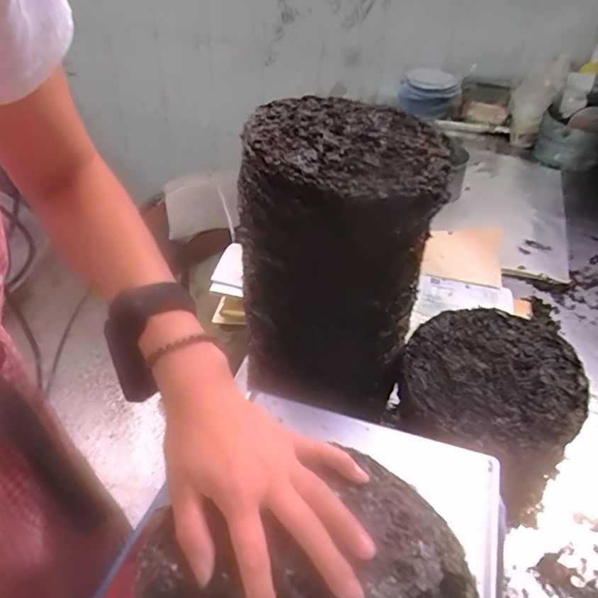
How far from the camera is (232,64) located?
1660 mm

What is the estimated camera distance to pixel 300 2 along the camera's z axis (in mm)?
1504

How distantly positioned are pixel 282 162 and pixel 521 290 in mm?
621

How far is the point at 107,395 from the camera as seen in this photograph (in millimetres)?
1488

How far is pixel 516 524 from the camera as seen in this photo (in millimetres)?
581

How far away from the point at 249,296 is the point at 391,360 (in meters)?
0.18

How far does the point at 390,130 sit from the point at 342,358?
0.777 ft

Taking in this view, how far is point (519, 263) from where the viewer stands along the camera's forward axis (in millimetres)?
959

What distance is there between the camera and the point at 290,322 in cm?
54.3

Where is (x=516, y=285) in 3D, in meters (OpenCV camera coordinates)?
(0.385, -0.023, 0.910)

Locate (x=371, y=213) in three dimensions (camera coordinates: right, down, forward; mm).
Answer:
(61, -71, 429)

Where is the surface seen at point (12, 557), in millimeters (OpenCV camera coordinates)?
(-235, 212, 422)

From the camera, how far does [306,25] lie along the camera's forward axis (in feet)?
5.09

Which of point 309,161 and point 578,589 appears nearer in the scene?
point 309,161

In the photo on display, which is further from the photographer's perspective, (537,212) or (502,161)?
(502,161)

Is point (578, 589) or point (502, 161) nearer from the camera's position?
point (578, 589)

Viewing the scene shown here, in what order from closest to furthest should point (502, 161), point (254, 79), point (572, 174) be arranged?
point (572, 174), point (502, 161), point (254, 79)

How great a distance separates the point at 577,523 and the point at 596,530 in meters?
0.02

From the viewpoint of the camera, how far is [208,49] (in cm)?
164.5

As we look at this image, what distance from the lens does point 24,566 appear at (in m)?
0.45

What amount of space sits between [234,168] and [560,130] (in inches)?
39.01

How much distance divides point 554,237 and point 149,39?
4.625ft

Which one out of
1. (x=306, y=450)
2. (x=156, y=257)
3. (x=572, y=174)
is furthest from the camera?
(x=572, y=174)
